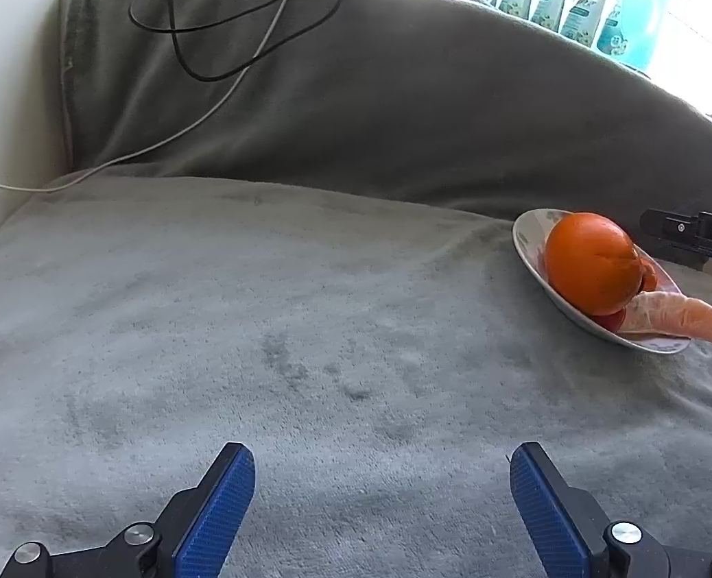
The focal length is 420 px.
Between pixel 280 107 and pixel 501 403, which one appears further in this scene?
pixel 280 107

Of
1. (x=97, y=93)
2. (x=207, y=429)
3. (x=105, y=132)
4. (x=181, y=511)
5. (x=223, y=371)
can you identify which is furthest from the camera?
(x=105, y=132)

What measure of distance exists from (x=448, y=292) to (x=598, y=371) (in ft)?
0.396

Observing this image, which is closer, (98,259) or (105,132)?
(98,259)

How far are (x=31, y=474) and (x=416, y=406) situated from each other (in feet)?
0.650

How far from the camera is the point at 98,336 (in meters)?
0.208

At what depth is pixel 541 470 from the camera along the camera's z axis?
0.088m

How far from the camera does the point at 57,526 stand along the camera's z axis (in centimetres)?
12.4

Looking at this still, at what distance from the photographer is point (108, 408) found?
0.578ft

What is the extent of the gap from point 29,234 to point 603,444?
0.436 m

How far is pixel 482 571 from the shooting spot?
141mm

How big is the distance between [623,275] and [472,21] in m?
0.248

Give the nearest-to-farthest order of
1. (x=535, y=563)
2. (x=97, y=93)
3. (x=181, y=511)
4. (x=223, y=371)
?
(x=181, y=511) → (x=535, y=563) → (x=223, y=371) → (x=97, y=93)

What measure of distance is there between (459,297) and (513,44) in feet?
0.790

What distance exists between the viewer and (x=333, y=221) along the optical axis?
1.084 feet

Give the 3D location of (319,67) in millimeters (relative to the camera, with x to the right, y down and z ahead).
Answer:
(-33, -194, 332)

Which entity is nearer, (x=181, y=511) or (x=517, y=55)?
(x=181, y=511)

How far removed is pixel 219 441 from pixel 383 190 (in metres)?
0.302

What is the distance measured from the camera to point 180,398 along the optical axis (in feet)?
0.624

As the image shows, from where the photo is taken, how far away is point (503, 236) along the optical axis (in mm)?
359

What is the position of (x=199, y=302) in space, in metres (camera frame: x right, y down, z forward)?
(-0.094, 0.007, 0.242)

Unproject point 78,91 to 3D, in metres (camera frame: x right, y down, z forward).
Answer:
(-0.265, -0.196, 0.307)

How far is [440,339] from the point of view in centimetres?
25.3
